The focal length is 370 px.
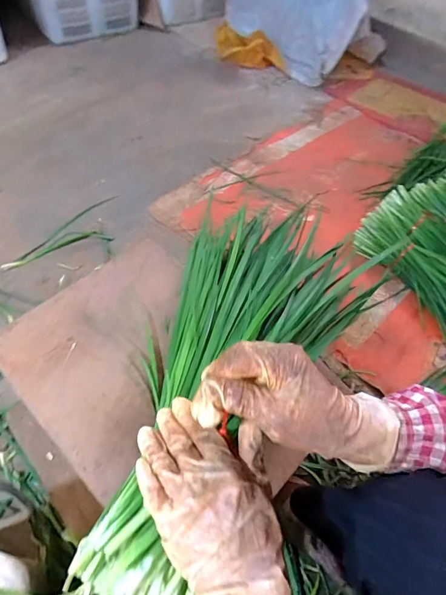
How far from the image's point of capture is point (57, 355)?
1.470 ft

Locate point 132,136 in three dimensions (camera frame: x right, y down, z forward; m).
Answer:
(-0.288, -0.514, 1.190)

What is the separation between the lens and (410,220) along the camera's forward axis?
3.007 feet

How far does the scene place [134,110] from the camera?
120.7cm

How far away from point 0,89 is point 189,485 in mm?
1547

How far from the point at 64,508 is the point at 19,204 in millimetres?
778

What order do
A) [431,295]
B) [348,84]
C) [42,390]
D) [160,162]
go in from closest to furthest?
[42,390], [431,295], [160,162], [348,84]

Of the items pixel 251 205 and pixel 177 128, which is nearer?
pixel 251 205

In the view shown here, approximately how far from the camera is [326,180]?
1.086 meters

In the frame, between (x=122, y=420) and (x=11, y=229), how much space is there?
73.1 cm

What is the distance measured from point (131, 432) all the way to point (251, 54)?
4.928 feet

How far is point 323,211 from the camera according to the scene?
1026 millimetres

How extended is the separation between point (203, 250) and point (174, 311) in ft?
0.303

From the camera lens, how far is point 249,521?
269mm

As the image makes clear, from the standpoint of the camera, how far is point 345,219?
1025 mm

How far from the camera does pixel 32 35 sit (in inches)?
56.17

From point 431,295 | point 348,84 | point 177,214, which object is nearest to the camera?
point 431,295

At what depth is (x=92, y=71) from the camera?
1.317m

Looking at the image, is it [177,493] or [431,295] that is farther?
[431,295]

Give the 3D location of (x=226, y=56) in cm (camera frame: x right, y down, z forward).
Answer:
(1.3, -93.4, 144.6)

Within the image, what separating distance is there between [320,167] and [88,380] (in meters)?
0.939

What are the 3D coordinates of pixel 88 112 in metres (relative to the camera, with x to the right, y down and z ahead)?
(-0.409, -0.564, 1.139)

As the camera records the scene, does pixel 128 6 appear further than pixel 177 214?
Yes
